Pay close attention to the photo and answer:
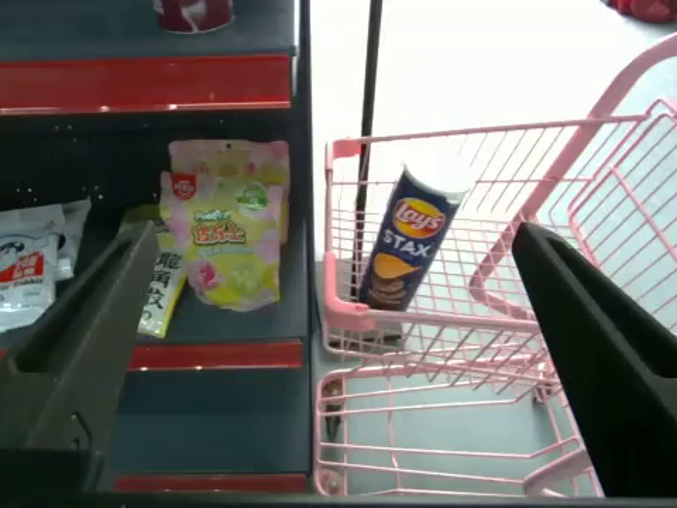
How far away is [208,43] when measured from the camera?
0.36 meters

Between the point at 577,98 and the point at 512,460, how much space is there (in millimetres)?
1988

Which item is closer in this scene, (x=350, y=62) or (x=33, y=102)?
(x=33, y=102)

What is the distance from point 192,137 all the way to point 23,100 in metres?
0.39

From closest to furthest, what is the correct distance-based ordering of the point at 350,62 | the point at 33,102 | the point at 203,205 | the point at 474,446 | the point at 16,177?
the point at 33,102, the point at 203,205, the point at 16,177, the point at 474,446, the point at 350,62

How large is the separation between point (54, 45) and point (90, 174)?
0.46 metres

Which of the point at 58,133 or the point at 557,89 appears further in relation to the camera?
the point at 557,89

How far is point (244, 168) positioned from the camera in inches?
26.29

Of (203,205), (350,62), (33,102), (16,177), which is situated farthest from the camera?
(350,62)

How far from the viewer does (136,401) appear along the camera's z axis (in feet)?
3.22

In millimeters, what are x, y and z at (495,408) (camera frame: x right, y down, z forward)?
(400, 399, 1226)

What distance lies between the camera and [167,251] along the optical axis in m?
0.74

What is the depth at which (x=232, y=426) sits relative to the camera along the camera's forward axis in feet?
3.17

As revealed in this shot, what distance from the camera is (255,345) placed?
2.191ft

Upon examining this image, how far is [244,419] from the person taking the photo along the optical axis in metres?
0.98

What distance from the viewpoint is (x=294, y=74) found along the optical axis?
0.38 metres

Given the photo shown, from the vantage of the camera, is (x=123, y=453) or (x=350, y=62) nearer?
(x=123, y=453)

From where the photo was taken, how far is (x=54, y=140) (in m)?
0.72

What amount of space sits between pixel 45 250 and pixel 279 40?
559mm

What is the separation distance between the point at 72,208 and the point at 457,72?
85.82 inches

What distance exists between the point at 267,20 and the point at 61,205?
0.53 metres

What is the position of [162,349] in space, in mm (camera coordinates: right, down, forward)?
(-260, 141, 656)

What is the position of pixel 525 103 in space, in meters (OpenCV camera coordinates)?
(0.927, -0.754, 2.397)
